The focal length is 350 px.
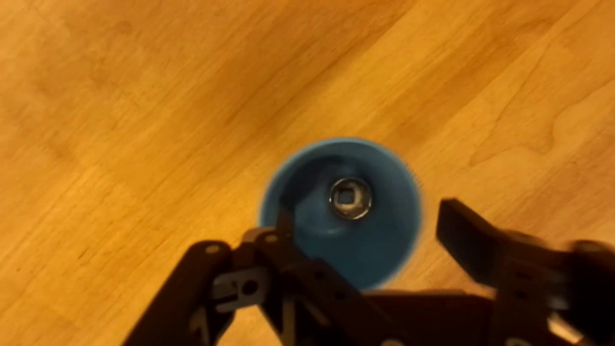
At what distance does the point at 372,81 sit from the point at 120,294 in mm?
238

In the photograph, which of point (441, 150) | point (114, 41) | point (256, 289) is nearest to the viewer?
point (256, 289)

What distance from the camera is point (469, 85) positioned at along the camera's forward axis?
9.57 inches

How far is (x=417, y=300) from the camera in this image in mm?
93

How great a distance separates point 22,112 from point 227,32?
5.68 inches

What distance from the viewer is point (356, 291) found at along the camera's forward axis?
0.287 ft

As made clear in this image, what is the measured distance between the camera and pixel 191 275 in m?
0.099

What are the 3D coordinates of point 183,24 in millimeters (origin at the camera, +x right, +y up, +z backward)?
(-79, 95, -224)

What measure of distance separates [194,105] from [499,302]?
20.9 cm

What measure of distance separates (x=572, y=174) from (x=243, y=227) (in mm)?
246

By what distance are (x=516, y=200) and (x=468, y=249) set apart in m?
0.156

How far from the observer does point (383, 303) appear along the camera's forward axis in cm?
9.0

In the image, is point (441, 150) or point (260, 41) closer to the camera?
point (260, 41)

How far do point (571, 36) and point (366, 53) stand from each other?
14.1 cm

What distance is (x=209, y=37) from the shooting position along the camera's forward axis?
22.7 cm

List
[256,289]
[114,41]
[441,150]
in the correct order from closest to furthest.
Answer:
[256,289], [114,41], [441,150]

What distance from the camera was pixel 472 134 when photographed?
0.250 meters

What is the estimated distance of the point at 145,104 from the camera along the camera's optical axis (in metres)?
0.234

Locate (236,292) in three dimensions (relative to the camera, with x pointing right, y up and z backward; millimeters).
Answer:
(-23, -38, -112)

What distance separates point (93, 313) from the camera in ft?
0.865

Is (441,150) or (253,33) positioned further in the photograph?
(441,150)

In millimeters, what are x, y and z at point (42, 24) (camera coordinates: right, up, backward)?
(-166, 93, -220)

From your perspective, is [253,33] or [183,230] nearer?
[253,33]
